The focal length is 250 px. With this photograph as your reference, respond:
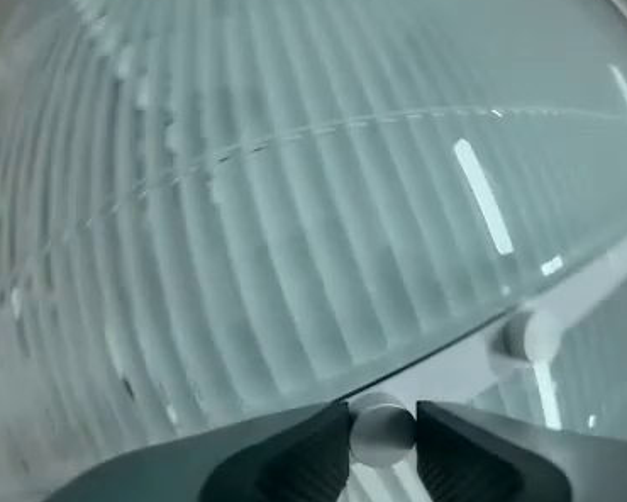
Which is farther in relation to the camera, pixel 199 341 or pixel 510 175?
pixel 510 175

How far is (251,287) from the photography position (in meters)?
0.15

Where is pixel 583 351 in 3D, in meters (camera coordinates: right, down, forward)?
(0.245, 0.093, 0.142)

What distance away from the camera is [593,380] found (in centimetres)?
13.6

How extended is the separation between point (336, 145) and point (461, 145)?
0.10 m

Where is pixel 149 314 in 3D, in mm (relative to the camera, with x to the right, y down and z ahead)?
(-98, 35, 144)

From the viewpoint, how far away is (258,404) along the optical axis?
0.442ft

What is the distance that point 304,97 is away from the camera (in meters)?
0.17

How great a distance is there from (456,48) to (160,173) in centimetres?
28.3

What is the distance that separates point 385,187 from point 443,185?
0.04 metres

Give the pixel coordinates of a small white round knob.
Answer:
(380, 433)

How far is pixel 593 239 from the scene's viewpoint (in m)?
0.16

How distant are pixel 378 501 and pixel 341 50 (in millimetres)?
333

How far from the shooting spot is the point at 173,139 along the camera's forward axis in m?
0.17

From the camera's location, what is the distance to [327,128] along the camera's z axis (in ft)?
0.55

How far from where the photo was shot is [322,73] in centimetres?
17.7

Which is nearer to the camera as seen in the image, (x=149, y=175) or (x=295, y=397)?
(x=295, y=397)

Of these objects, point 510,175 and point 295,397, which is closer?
point 295,397
